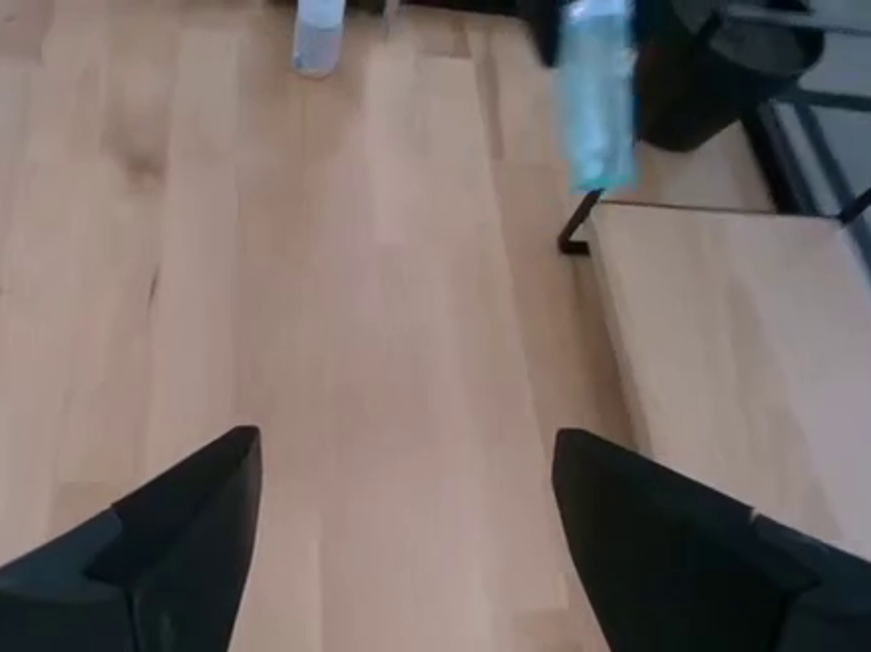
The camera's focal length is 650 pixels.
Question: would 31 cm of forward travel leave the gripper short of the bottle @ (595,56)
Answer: Nope.

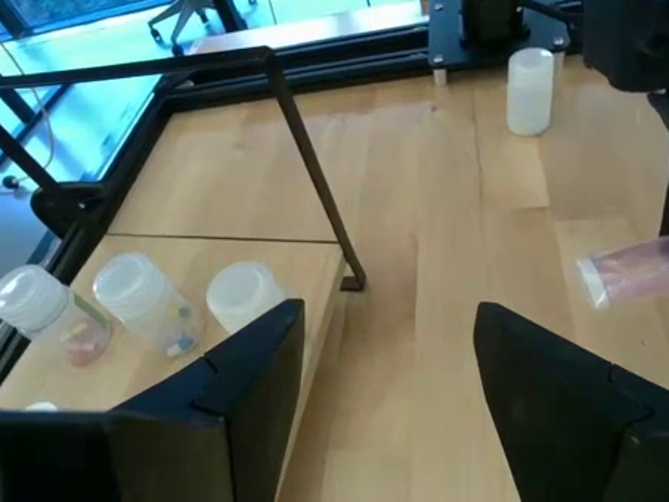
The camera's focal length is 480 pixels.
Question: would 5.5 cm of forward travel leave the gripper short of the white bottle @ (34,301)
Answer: Yep.

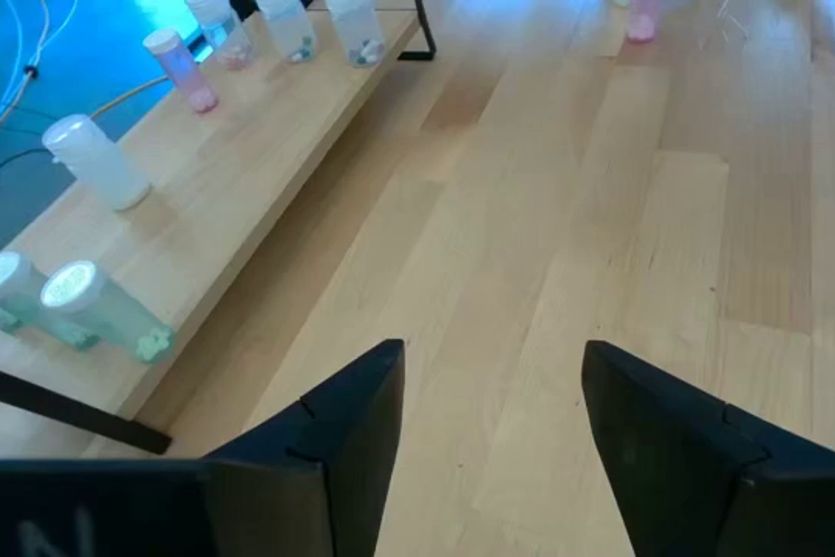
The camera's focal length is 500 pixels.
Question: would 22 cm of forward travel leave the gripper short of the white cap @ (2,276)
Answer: Nope.

